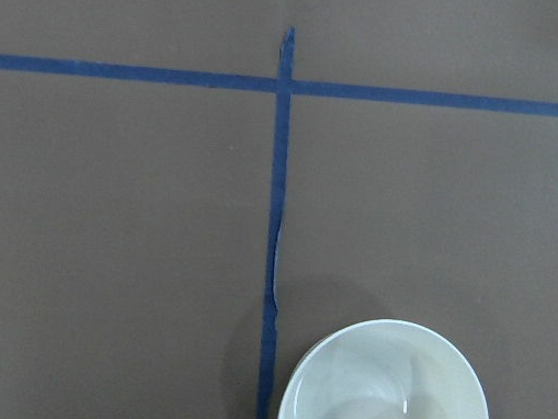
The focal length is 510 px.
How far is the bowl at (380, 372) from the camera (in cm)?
30.9
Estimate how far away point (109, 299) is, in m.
0.311
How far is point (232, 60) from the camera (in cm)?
33.5
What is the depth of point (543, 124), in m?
0.362
